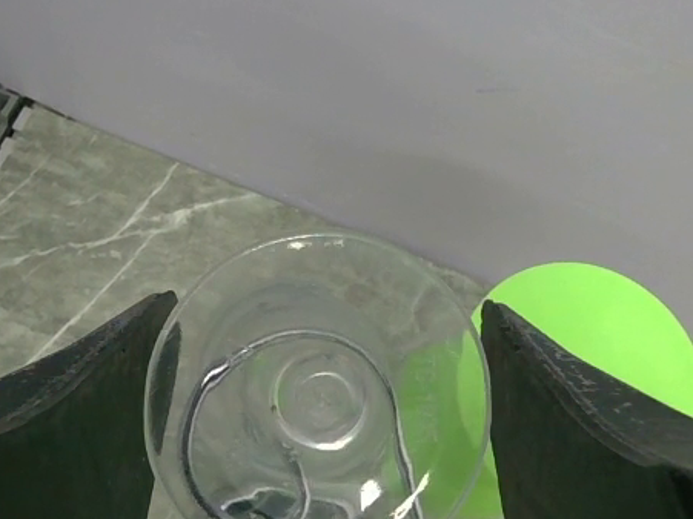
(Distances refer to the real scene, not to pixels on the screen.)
Any idea how far pixel [100, 409] is from pixel [392, 132]? I get 13.9in.
Any idea how far pixel [533, 111] is from pixel [86, 198]? I get 13.1in.
Any idea how far pixel [524, 226] is from pixel [155, 326]? I get 15.7in.
From the camera, how far is pixel [486, 80]? 14.4in.
